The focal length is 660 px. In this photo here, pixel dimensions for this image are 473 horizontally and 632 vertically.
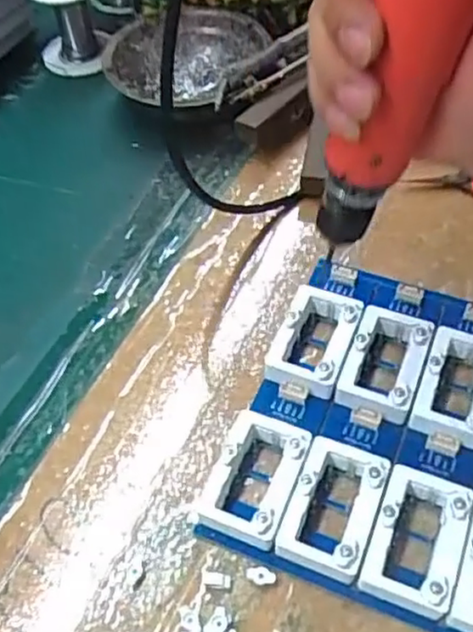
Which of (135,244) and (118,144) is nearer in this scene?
(135,244)

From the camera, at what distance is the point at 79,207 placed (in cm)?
47.5

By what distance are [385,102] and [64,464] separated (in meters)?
0.238

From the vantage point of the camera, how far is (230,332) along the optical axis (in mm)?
396

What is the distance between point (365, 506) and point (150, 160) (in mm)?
304

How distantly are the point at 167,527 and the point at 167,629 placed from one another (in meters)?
0.048

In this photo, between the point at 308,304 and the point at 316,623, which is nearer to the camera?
the point at 316,623

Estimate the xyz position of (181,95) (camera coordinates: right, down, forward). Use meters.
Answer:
(-0.043, -0.169, 0.514)

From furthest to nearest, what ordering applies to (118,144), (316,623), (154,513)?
(118,144), (154,513), (316,623)

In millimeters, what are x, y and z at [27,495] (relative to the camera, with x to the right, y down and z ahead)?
(-110, 94, 338)

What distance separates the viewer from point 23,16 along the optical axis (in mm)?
561

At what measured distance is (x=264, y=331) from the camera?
39.2 cm

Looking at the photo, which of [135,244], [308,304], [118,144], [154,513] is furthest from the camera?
[118,144]

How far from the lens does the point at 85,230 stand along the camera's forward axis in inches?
18.05

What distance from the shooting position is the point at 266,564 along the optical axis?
31.1 cm

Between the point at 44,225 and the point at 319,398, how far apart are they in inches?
9.41

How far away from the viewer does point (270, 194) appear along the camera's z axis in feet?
1.559

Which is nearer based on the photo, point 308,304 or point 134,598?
point 134,598

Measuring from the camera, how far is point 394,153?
0.279m

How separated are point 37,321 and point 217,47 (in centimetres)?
28.5

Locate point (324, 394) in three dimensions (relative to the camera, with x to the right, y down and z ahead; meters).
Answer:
(0.048, 0.043, 0.357)

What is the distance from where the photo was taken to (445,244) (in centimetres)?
43.3

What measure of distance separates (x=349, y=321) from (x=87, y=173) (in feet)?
0.795
